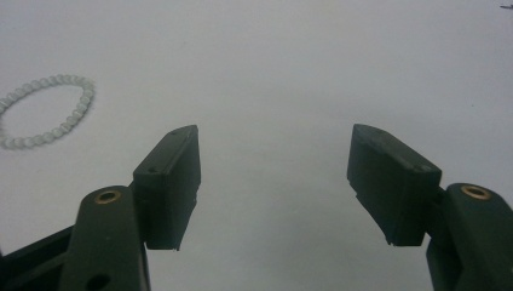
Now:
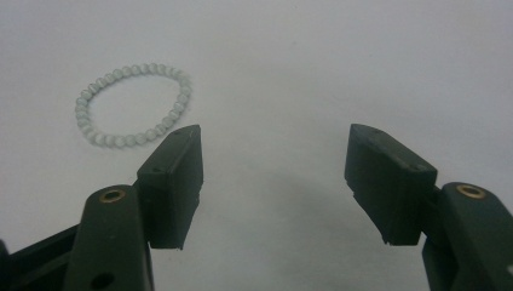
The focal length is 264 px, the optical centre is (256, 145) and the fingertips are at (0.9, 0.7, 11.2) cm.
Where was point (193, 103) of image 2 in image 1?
[96, 102]
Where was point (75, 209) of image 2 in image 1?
out of view
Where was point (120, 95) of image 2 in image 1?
[30, 105]
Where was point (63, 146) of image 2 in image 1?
out of view
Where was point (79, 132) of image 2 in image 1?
out of view
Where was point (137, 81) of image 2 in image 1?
[47, 92]
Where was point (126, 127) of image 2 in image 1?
[34, 130]
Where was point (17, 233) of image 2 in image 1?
out of view
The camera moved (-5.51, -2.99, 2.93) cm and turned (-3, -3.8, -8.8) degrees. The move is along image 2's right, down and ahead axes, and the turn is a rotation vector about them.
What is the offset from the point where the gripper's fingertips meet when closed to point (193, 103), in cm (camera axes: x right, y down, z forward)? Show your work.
Same point in image 1: (96, 102)
Lens distortion: small
With the camera's turn undone = (96, 102) rotated by (3, 3.8, 8.8) degrees = (126, 67)
Shift in x = 126 - 193 = -67 px
Pixels from centre = 126 - 256 = -130 px
Depth = (focal length × move right - pixels from centre × move ahead) / shift = (264 × (-5.51) - (-130) × 2.93) / (-67) = (-1454.64 - (-380.9)) / (-67) = -1073.74 / (-67) = 16.0 cm
Right of the camera = (x - centre x) × depth / focal length = (193 - 256) × 16.0 / 264 = -3.8 cm
Down from the camera = (y - centre y) × depth / focal length = (103 - 145) × 16.0 / 264 = -2.5 cm
Offset = (right, down, depth) - fingertips = (-3.8, -2.5, 16.0) - (0.9, 0.7, 11.2) = (-4.7, -3.2, 4.8) cm
Would closing now pinch that exact spot? no
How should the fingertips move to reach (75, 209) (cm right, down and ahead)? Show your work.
Same point in image 1: out of view, so can't triangulate
Depth ≈ 13.1 cm
Right of the camera = (x - centre x) × depth / focal length = (75 - 256) × 13.1 / 264 = -9.0 cm
Down from the camera = (y - centre y) × depth / focal length = (209 - 145) × 13.1 / 264 = 3.2 cm
Offset = (right, down, depth) - fingertips = (-9.0, 3.2, 13.1) - (0.9, 0.7, 11.2) = (-9.9, 2.5, 1.9) cm
Would closing now pinch that exact spot? no
